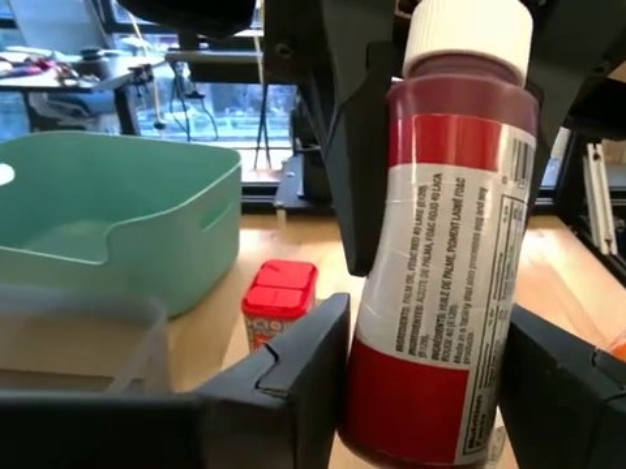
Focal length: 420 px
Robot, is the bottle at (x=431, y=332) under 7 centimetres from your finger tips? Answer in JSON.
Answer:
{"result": true}
